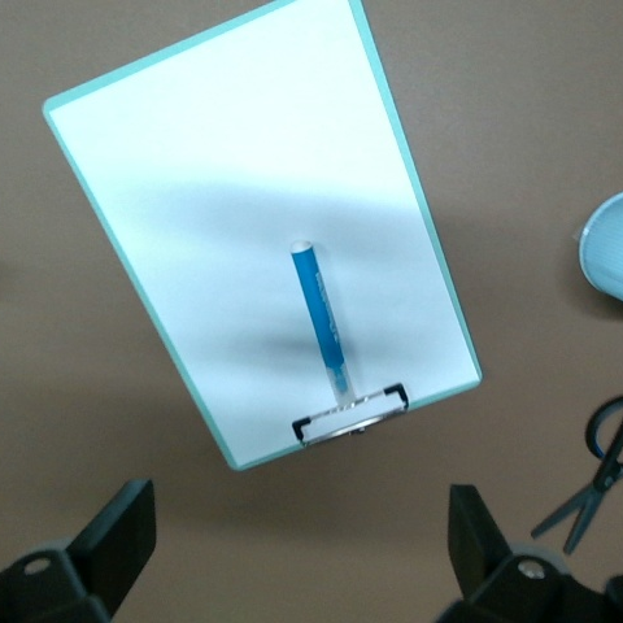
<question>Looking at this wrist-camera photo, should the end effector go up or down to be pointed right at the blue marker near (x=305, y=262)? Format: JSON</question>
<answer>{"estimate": "up"}</answer>
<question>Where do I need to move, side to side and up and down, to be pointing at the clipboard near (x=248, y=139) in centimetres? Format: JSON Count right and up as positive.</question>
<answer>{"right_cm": -5.0, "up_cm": 15.8}</answer>
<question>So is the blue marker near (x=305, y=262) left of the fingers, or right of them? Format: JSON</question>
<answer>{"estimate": "left"}</answer>
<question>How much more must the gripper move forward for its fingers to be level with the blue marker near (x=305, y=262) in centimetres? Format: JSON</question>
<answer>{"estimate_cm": 20.5}</answer>
